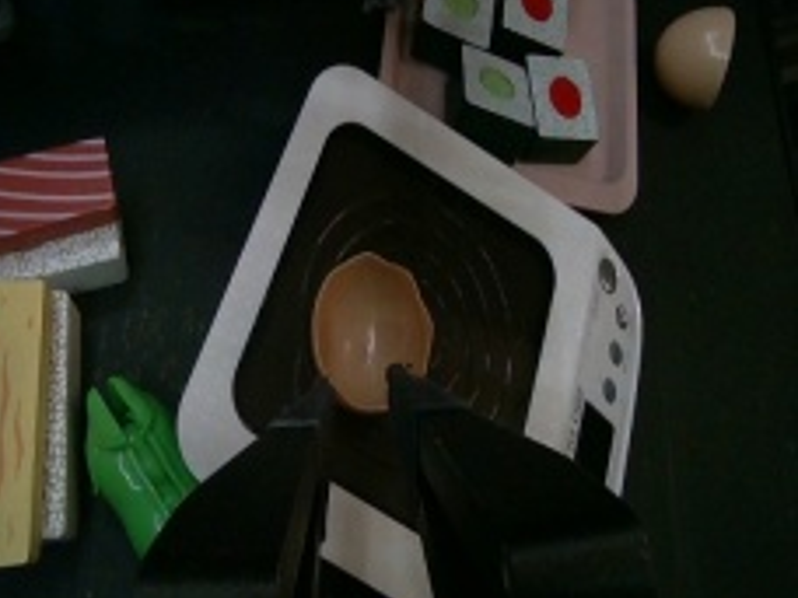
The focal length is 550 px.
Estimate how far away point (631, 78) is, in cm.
30.3
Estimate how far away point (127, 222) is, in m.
0.235
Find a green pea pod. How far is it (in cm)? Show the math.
Location: (134, 452)
Edge pixels: (92, 483), (176, 441)
Apparent span = √((176 - 92)² + (483 - 441)²) = 94 px
Real span ≈ 3.1 cm
Distance = focal length × real span / apparent span = 550 × 3.1 / 94 = 18.1 cm
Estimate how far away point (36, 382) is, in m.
0.184
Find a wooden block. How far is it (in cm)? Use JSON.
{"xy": [1, 407], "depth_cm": 18.1}
